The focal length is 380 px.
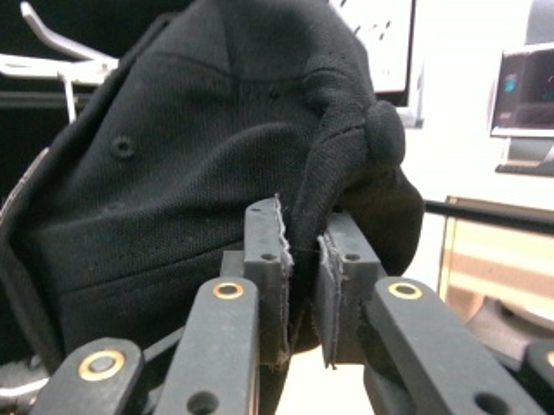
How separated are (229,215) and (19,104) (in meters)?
1.19

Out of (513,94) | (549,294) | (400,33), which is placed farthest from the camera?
(513,94)

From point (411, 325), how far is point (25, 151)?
1.30 metres

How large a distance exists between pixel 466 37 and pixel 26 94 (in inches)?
66.52

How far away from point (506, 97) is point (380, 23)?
2.022 feet

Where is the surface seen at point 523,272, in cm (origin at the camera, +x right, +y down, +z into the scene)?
(82.1, 21.7, 128.3)

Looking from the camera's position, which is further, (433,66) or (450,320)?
(433,66)

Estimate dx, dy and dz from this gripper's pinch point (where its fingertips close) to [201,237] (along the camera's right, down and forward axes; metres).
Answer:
(-0.032, 0.003, 0.028)

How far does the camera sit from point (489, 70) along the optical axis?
1660 millimetres

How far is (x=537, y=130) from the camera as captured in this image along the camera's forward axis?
1504mm

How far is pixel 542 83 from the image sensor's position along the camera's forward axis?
1.47 m

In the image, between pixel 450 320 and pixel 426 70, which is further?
pixel 426 70

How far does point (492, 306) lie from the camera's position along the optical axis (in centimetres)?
179.6

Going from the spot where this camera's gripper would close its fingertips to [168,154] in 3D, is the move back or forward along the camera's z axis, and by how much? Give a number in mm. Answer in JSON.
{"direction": "forward", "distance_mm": 49}

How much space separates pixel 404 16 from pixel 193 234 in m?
1.48

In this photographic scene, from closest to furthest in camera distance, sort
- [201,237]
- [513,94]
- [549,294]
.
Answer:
[201,237] → [549,294] → [513,94]

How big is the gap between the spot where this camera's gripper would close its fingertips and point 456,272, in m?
1.50

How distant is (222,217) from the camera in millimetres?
144

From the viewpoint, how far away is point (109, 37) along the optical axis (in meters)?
1.17

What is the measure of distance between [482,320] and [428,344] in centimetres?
192.3

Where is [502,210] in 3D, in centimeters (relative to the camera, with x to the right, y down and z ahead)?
(60.1, 0.7, 102.5)

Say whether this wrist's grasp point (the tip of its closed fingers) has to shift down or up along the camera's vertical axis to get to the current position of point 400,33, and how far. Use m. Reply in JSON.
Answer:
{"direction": "up", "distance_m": 0.634}

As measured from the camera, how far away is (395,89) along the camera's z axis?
1412 millimetres

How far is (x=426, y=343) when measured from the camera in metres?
0.06

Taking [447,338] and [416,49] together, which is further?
[416,49]

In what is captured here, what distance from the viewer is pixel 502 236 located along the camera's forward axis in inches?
51.35

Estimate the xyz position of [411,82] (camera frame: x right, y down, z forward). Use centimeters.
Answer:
(48.7, -45.8, 138.9)
